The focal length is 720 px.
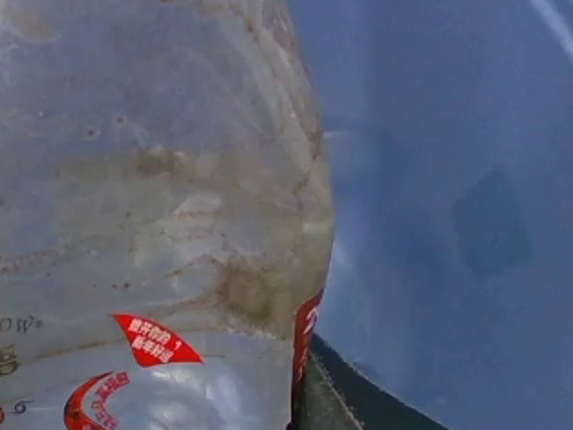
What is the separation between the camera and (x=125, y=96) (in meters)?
0.090

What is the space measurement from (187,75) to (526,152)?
0.416 ft

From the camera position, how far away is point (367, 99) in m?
0.270

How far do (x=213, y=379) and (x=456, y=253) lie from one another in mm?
176

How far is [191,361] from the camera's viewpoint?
0.101m

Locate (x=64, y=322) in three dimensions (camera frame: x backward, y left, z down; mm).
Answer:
(-93, 30, 15)

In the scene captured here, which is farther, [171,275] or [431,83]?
[431,83]

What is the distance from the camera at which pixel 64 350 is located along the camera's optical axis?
0.095m

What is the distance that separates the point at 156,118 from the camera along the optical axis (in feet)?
0.301

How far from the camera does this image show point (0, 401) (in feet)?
0.316

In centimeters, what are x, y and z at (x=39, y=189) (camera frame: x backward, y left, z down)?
(-8.9, 3.2, -0.3)

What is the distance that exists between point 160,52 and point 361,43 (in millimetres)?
159

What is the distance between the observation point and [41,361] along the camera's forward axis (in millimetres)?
95

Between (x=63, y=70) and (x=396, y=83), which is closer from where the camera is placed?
(x=63, y=70)

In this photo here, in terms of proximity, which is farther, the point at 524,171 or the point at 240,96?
the point at 524,171

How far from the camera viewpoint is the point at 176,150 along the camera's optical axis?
93 millimetres

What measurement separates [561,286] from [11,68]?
14.8 centimetres

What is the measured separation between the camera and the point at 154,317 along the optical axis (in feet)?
0.315

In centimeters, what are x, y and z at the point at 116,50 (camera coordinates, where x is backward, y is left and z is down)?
(-8.9, 2.2, -2.1)

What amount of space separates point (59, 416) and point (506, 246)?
0.516 feet

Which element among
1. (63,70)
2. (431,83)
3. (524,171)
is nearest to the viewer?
(63,70)

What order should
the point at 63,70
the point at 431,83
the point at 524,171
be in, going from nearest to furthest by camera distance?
1. the point at 63,70
2. the point at 524,171
3. the point at 431,83
